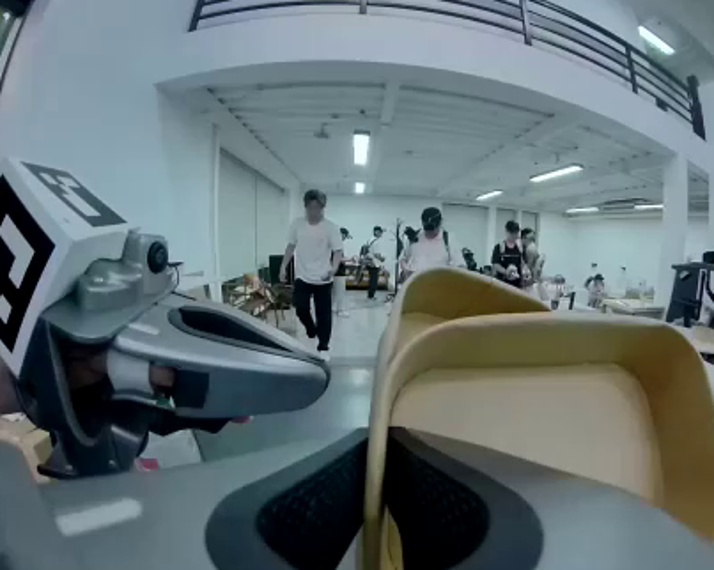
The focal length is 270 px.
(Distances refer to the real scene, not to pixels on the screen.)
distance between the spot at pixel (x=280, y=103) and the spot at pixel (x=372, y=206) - 327 cm
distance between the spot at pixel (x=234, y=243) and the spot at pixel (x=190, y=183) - 150 cm
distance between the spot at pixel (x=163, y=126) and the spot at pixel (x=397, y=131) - 281 cm
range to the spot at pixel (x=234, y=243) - 395 cm
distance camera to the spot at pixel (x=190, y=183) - 252 cm
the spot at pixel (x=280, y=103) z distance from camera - 275 cm
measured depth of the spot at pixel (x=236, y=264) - 405 cm
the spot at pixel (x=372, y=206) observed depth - 576 cm
